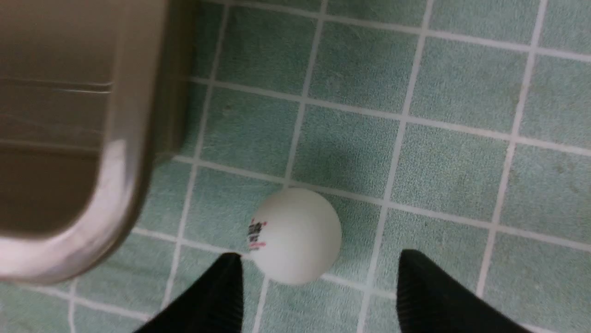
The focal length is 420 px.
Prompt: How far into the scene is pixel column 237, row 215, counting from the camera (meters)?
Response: Estimated at 0.212 m.

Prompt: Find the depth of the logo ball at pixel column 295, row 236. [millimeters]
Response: Somewhere near 170 mm.

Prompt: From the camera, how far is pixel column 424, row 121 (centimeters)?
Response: I'd estimate 19.9 cm.

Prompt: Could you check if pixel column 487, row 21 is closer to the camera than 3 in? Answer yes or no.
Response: No

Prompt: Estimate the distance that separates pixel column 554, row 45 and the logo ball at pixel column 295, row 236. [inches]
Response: Straight line: 5.7 in.

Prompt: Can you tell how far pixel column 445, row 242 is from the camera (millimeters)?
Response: I'd say 197 mm.

